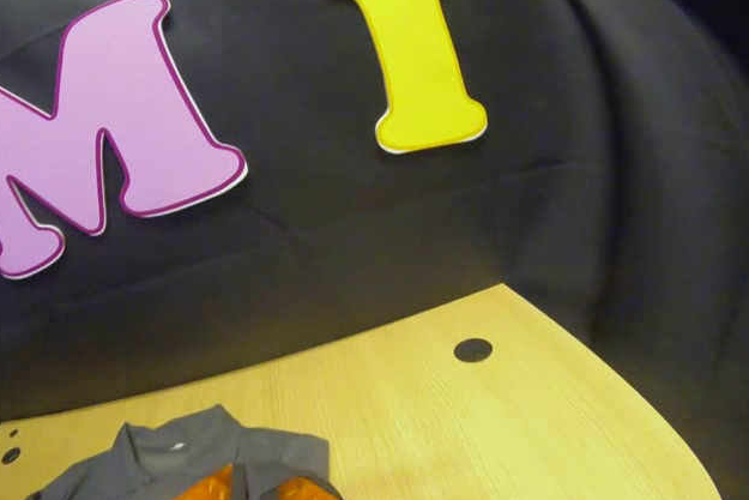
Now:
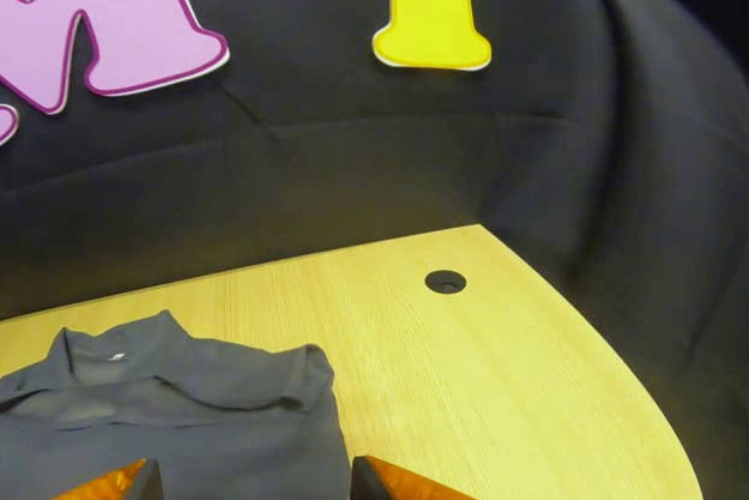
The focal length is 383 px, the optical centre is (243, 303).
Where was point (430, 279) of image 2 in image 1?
[459, 350]
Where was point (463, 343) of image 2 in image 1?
[491, 409]
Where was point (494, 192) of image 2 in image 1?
[513, 246]
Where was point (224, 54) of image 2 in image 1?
[243, 168]
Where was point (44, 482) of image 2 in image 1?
out of view
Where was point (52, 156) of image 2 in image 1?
[99, 271]
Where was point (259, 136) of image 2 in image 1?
[285, 239]
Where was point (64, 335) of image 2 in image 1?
[126, 429]
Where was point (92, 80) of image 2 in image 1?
[127, 202]
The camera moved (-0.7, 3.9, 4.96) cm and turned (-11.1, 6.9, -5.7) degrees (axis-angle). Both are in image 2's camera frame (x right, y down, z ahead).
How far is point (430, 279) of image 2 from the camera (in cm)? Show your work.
Match in image 1: (459, 350)
Lens distortion: too large to triangulate
Estimated depth: about 44.9 cm
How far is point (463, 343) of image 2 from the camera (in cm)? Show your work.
Match in image 1: (491, 409)
Lens distortion: too large to triangulate
Estimated depth: about 34.9 cm
